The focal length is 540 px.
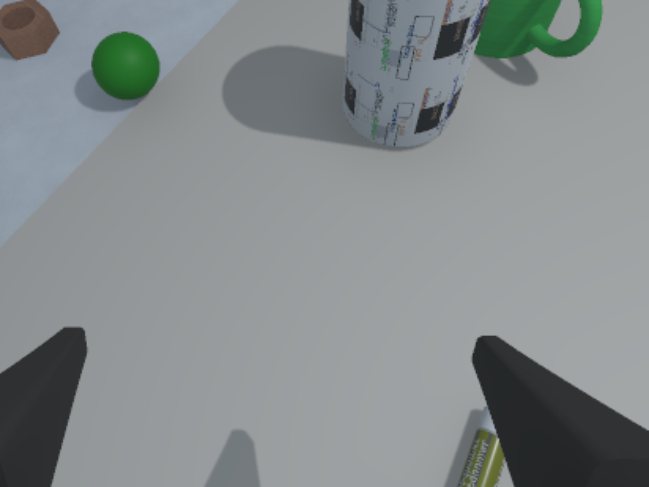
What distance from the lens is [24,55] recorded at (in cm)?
35.3

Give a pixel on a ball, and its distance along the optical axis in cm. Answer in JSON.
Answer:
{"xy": [125, 65], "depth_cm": 30.2}

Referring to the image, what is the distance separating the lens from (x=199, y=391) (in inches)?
10.11

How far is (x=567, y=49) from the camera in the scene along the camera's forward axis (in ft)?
1.031

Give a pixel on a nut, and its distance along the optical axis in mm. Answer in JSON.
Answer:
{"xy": [29, 37], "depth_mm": 341}

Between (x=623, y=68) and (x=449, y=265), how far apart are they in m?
0.180

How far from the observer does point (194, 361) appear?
263 mm

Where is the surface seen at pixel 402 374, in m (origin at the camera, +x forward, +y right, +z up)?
(0.264, 0.035, -0.060)

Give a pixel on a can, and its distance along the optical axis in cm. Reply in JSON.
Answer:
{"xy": [418, 7], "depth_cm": 22.7}

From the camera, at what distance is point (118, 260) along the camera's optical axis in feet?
0.936

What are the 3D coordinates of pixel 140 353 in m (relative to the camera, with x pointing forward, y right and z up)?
(0.264, -0.092, -0.055)

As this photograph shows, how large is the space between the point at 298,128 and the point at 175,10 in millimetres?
150

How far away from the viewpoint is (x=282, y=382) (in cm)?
26.0

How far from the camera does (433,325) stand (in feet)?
0.901

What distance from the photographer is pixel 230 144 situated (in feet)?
1.054
